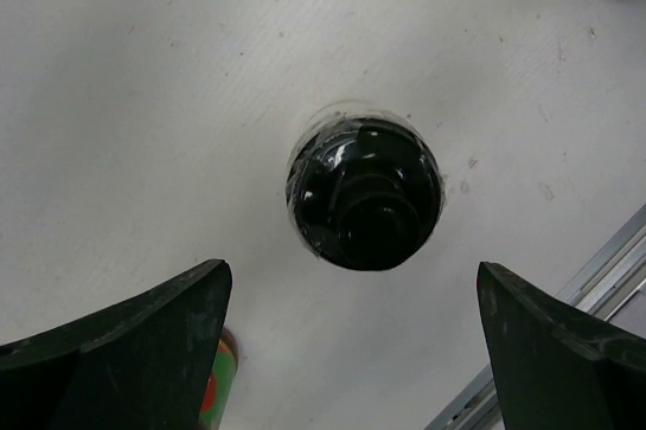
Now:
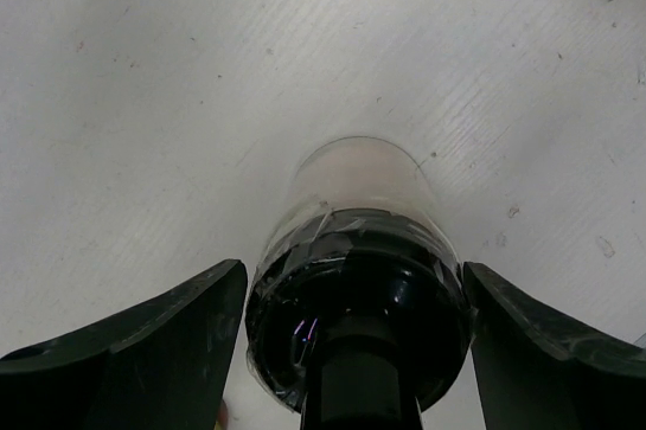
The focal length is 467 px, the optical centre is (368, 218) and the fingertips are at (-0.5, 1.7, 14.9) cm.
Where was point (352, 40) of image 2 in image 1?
[345, 26]
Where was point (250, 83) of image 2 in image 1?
[266, 59]
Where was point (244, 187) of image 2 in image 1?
[258, 145]
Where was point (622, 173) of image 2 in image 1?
[554, 130]
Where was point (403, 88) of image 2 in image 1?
[384, 63]
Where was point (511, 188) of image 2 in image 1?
[470, 144]
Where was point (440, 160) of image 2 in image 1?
[414, 121]
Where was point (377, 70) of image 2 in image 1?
[364, 49]
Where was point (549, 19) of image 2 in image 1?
[491, 11]
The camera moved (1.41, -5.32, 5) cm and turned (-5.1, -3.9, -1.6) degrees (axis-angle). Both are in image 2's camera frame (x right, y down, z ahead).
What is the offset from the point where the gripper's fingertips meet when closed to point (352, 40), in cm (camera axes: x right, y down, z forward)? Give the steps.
In image 1: (345, 26)
Lens distortion: small
Without the rotation = (345, 26) rotated by (5.1, 3.9, 1.6) degrees = (383, -25)
Parallax in y = -25 - 40 = -65 px
Pixels from centre = -25 - 218 = -243 px
Depth = (focal length * move down - pixels from centre * move ahead) / parallax = (467 * (-5.32) - (-243) * 5) / (-65) = (-2484.44 - (-1215)) / (-65) = -1269.44 / (-65) = 19.5 cm
Right of the camera = (x - centre x) * depth / focal length = (352 - 368) * 19.5 / 467 = -0.7 cm
Down from the camera = (y - centre y) * depth / focal length = (40 - 218) * 19.5 / 467 = -7.4 cm
From the fingertips = (right, down, depth) - fingertips = (-0.7, -7.4, 19.5) - (-0.5, 1.7, 14.9) = (-0.2, -9.1, 4.6) cm
Between the fingers? no
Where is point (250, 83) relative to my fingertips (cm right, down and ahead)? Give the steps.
In image 1: (266, 59)
Lens distortion: small
Without the rotation = (266, 59) rotated by (5.1, 3.9, 1.6) degrees = (301, 11)
Parallax in y = 11 - 83 = -72 px
Pixels from centre = 11 - 218 = -207 px
Depth = (focal length * move down - pixels from centre * move ahead) / parallax = (467 * (-5.32) - (-207) * 5) / (-72) = (-2484.44 - (-1035)) / (-72) = -1449.44 / (-72) = 20.1 cm
Right of the camera = (x - centre x) * depth / focal length = (250 - 368) * 20.1 / 467 = -5.1 cm
Down from the camera = (y - centre y) * depth / focal length = (83 - 218) * 20.1 / 467 = -5.8 cm
From the fingertips = (right, down, depth) - fingertips = (-5.1, -5.8, 20.1) - (-0.5, 1.7, 14.9) = (-4.6, -7.5, 5.2) cm
Between the fingers? no
